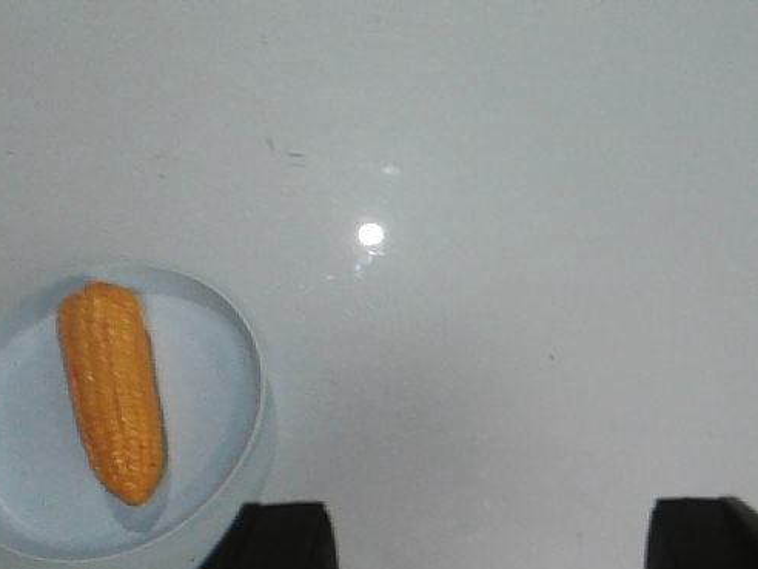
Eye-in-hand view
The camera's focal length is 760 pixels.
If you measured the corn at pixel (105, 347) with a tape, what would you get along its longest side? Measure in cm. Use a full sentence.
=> The real-world length of the corn at pixel (105, 347) comes to approximately 13 cm.
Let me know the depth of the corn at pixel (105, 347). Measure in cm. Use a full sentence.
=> The distance from the camera to the corn at pixel (105, 347) is 44 cm.
